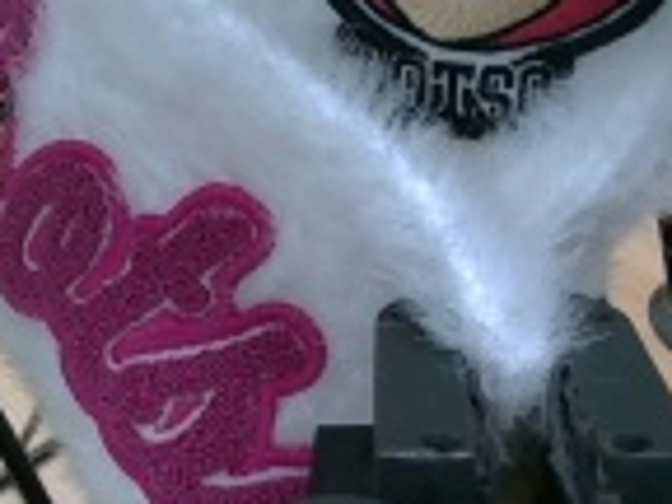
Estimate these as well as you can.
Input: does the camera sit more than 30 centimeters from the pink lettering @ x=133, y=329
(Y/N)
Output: N
